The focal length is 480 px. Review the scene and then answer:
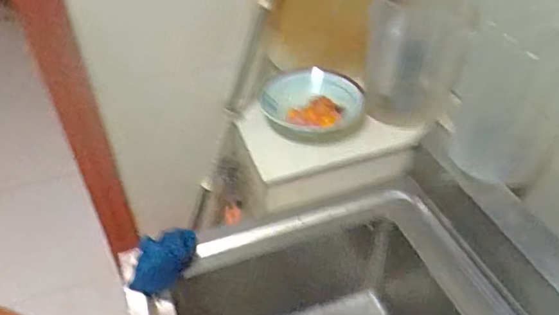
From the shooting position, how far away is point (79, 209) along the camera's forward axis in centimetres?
104.1

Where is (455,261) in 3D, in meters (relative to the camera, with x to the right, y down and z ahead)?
(0.294, 0.173, 0.797)

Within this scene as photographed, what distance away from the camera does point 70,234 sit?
1.071 meters

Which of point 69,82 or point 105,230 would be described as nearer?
point 69,82

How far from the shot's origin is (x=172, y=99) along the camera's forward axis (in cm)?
112.4

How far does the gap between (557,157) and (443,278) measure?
0.265 metres

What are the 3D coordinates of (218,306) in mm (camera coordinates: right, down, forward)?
(-115, 280, 893)

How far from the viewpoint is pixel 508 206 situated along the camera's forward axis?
0.773 meters

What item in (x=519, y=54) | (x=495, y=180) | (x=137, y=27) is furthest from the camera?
(x=137, y=27)

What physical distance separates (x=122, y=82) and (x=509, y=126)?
0.837 meters

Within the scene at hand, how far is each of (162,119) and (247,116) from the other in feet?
1.049

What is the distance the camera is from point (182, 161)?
48.50 inches

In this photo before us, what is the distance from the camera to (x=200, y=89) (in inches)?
41.70

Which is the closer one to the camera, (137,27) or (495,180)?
(495,180)

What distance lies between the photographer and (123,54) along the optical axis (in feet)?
3.483

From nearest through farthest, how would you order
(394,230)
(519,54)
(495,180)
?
(519,54)
(495,180)
(394,230)

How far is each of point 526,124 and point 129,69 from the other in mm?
820

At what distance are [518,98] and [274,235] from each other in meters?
0.460

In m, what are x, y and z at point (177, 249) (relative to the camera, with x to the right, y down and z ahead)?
(-0.173, 0.154, 0.804)

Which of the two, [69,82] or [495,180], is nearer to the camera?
[495,180]

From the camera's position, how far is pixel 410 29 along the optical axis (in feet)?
2.757

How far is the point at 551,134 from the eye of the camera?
29.11 inches

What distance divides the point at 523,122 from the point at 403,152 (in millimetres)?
217
